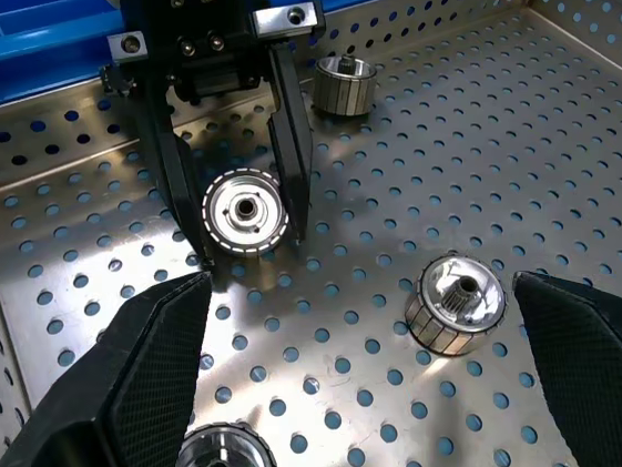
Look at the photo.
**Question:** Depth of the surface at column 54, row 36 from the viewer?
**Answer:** 179 millimeters.

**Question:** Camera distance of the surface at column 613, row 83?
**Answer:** 301 millimeters.

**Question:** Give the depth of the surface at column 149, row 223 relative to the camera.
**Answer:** 204 millimeters.

